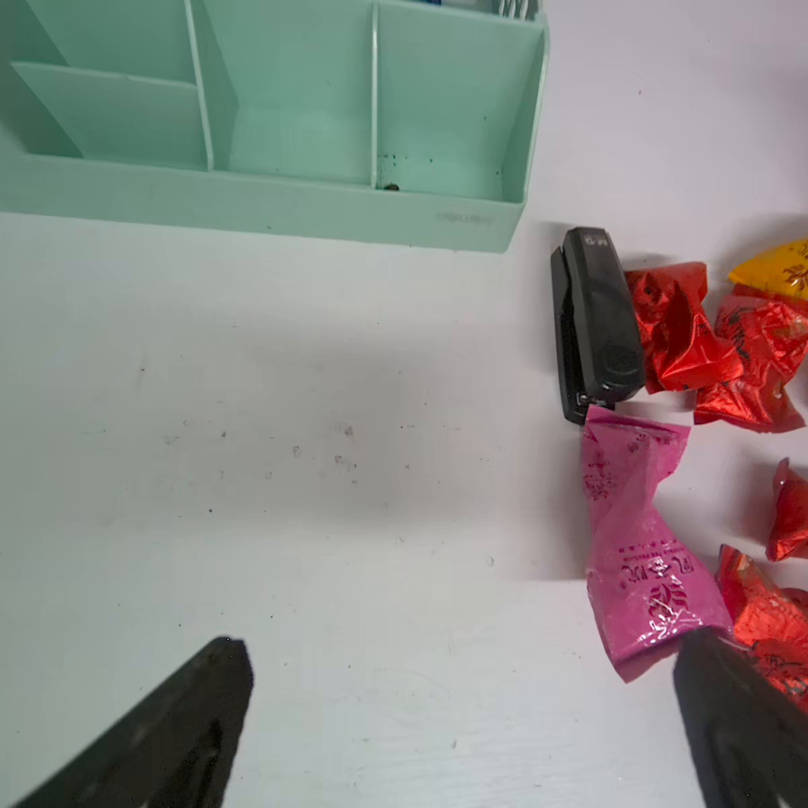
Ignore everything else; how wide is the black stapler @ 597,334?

1.9 in

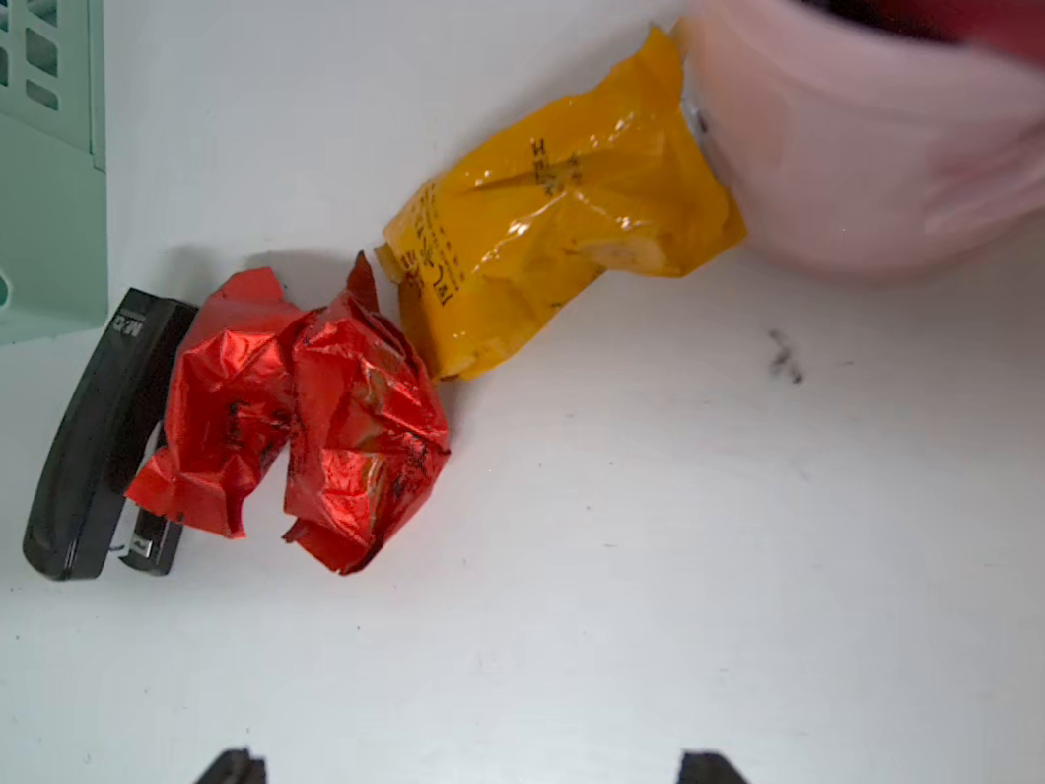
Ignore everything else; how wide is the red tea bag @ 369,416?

1.8 in

